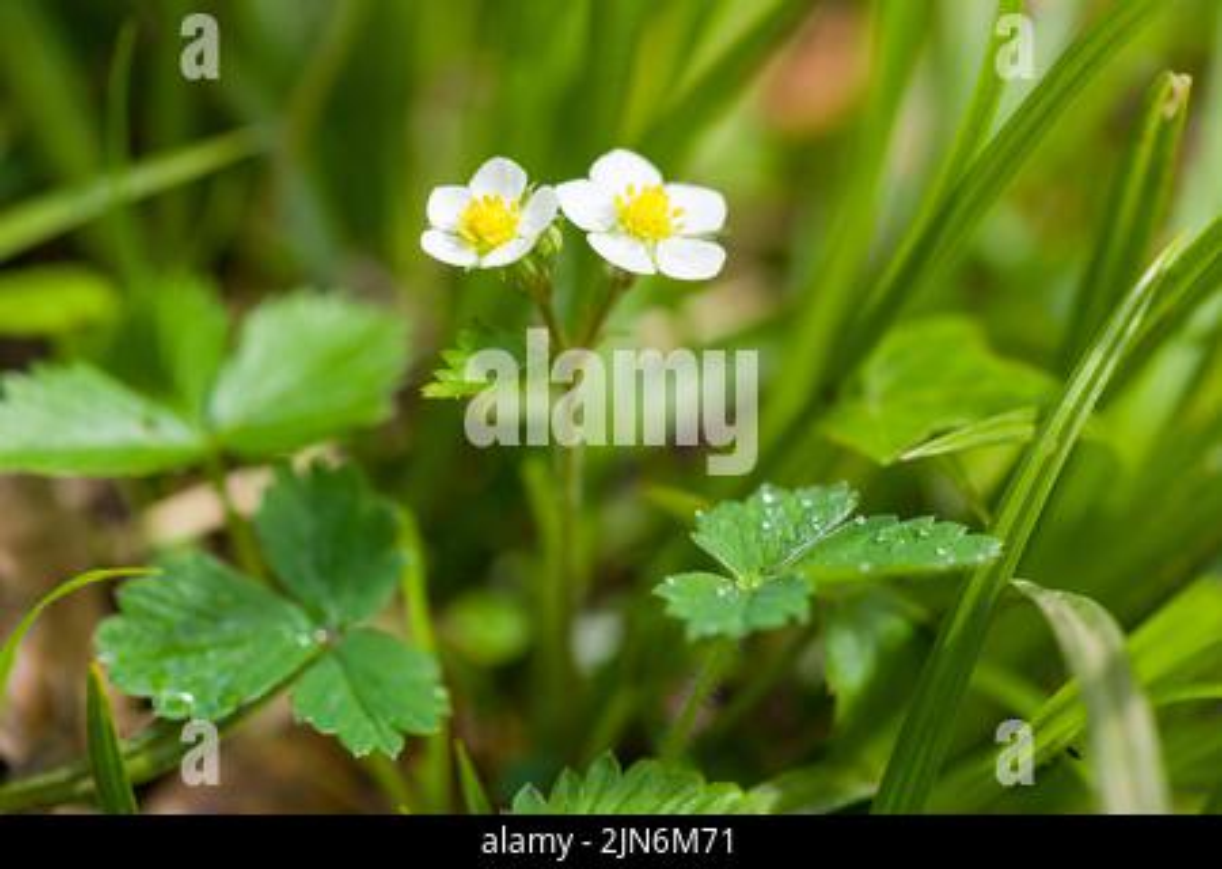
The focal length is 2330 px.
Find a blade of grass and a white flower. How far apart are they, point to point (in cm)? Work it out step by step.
Blade of grass: at (995, 579), depth ≈ 23.5 cm
White flower: at (647, 218), depth ≈ 24.4 cm
Gap in the image plane ≈ 5.1 cm
Depth gap = 24.4 − 23.5 = 0.9 cm
Straight-line distance = √(gap in the image plane² + depth gap²) = √(5.1² + 0.9²) = 5.2 cm
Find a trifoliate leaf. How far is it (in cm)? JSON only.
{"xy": [636, 794], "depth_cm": 23.8}
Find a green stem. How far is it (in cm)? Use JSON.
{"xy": [430, 644], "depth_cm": 27.4}
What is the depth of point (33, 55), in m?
0.347
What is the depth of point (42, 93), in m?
0.347
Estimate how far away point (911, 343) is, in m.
0.281
